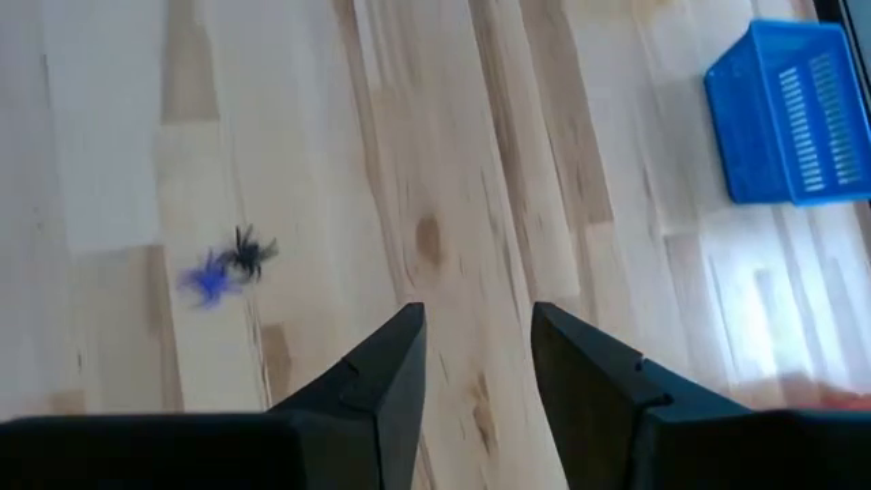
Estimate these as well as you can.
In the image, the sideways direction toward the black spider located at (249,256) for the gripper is left.
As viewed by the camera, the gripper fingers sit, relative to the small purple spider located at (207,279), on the right.
